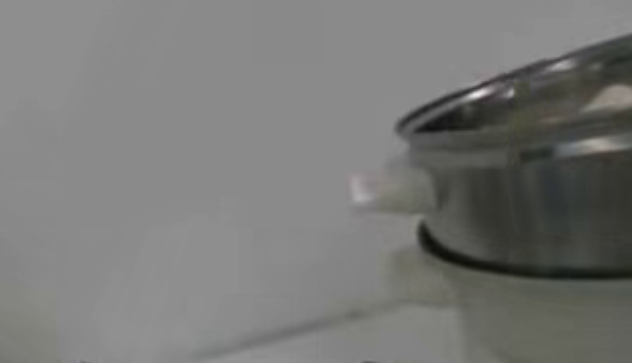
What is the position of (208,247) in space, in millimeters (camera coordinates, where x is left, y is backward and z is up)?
(118, -728, -73)

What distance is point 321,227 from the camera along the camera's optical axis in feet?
2.406

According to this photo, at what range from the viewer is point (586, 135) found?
305 mm

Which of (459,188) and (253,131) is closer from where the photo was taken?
(459,188)

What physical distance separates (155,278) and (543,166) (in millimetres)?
506

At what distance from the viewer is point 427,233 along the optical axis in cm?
43.4

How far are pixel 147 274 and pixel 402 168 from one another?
1.343ft

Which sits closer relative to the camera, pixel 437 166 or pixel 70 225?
pixel 437 166

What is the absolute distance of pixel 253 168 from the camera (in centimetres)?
71.8

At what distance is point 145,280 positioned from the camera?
0.728 metres

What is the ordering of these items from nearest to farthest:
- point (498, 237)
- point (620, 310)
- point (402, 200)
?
point (620, 310) < point (498, 237) < point (402, 200)

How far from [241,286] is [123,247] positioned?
0.453 ft

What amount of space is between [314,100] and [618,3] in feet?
0.983

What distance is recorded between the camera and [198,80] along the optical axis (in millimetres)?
700

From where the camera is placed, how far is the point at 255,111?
709 mm

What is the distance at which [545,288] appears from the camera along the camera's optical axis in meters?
0.334

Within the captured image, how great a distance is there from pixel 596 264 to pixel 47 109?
0.565 metres

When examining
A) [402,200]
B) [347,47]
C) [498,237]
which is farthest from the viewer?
[347,47]

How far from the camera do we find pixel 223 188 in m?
0.719

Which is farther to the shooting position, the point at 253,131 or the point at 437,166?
the point at 253,131

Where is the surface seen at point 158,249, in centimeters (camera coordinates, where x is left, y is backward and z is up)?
(17.5, -72.4, -7.5)

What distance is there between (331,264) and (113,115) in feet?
0.932

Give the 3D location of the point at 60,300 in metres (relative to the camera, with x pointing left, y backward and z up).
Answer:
(0.291, -0.725, -0.136)
